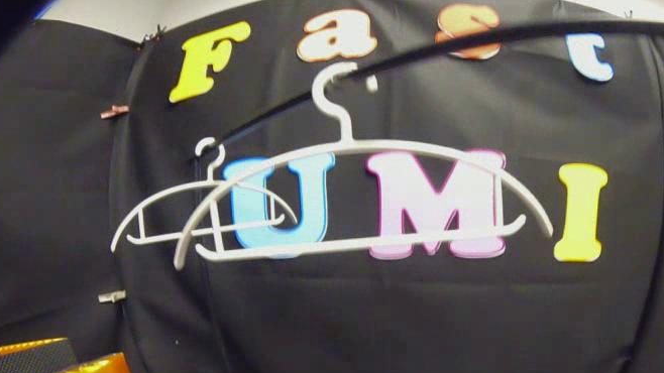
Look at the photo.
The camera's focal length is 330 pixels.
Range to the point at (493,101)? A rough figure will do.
783 mm from the camera.

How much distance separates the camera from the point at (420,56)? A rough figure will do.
It's roughly 221 mm from the lens.

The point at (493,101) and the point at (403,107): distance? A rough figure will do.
250 mm

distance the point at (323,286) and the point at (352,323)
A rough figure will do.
Roughly 137 mm.

